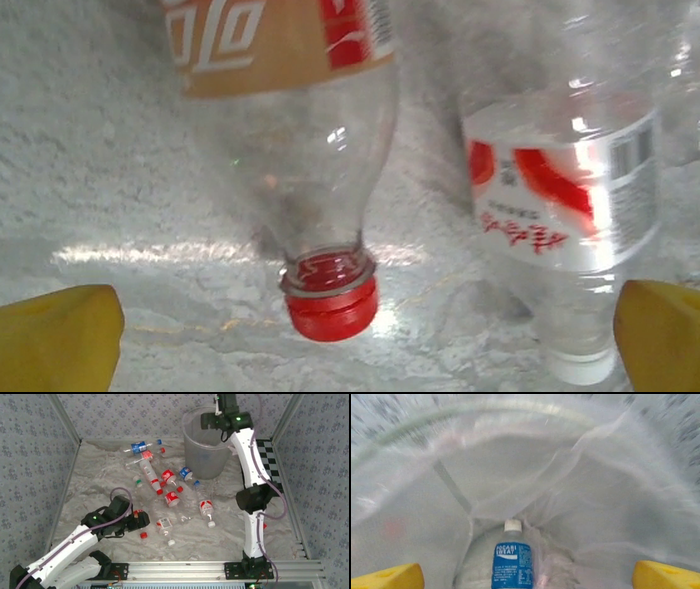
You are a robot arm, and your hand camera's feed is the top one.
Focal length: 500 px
1. How far does the white cap seen at column 580, row 369 sit to either side of the jaws (cm)? Roughly is fine. Reply in plain English.
In the left-right direction, the white cap seen at column 580, row 369 is displaced from the claw by 9 cm right.
2. How far does the red cap seen at column 333, row 312 sit to either side of the jaws (cm)? Roughly is fine. Reply in plain English.
In the left-right direction, the red cap seen at column 333, row 312 is displaced from the claw by 1 cm left.
3. In the hand cam, gripper up or down to aim squarely at the white cap seen at column 580, row 369? Reply in plain English.
Going by the hand-eye camera, the hand must shift toward the white cap seen at column 580, row 369 down.
4. In the approach direction, what's the distance between the fingertips and the white cap seen at column 580, row 369 (cm)? Roughly is fine. Reply in plain English.
The forward distance from the fingertips along the tool axis to the white cap seen at column 580, row 369 is 7 cm.
5. what's the forward distance to the red cap seen at column 333, row 312 from the fingertips along the gripper's pointing direction
(in cm) Roughly is fine. Reply in plain English.
The forward distance from the fingertips along the tool axis to the red cap seen at column 333, row 312 is 4 cm.
